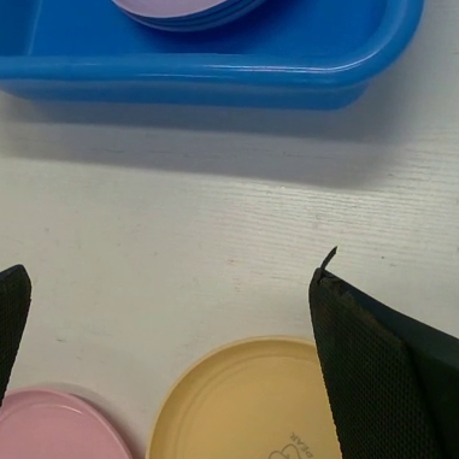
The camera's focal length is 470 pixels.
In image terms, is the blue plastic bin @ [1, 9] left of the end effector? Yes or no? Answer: yes
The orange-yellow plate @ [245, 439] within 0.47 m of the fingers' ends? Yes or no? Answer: yes
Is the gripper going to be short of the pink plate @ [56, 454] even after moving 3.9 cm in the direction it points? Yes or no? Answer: no
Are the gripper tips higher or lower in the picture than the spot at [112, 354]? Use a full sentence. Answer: In the picture, the gripper tips appear higher than the spot at [112, 354].
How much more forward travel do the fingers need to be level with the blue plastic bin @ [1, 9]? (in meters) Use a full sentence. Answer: Along the tool axis, the blue plastic bin @ [1, 9] sits beyond the tool tip by 0.371 m.
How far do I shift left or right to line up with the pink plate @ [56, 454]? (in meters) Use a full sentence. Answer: The sideways correction needed to align the end effector with the pink plate @ [56, 454] is 0.107 m left.
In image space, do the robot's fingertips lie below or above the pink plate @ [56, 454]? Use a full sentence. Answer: In the image, the robot's fingertips are above the pink plate @ [56, 454].
